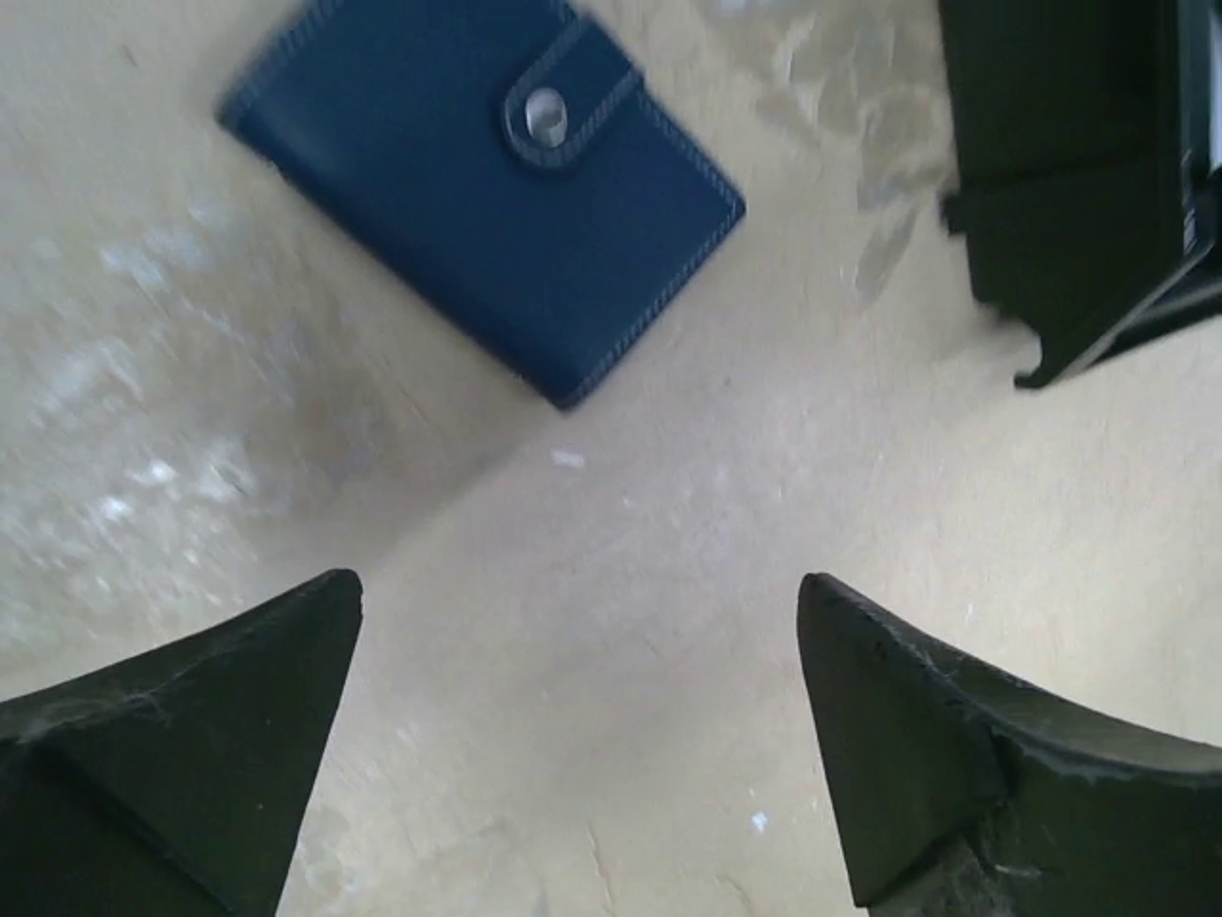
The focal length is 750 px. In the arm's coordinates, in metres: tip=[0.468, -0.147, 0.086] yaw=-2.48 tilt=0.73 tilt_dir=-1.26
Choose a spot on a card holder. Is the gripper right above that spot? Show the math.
Card holder: pixel (485, 142)
Spot straight below the gripper: (519, 517)
Error right in the image ≈ -0.010 m
Error up in the image ≈ 0.096 m
Image right, in the arm's axes = (cos(yaw), sin(yaw)) = (cos(-2.48), sin(-2.48)) = (-0.789, -0.614)
Image up, in the arm's axes = (-sin(yaw), cos(yaw)) = (0.614, -0.789)
Move = error right · image right + error up · image up = -0.010 · (-0.789, -0.614) + 0.096 · (0.614, -0.789) = (0.067, -0.070) m
Goal = tip + move = (0.468, -0.147) + (0.067, -0.070) = (0.535, -0.217) m
Distance to move = √(0.067² + (-0.070)²) = 0.097 m
Lined up (within 0.02 m)? 0.097 ≥ 0.02, so no
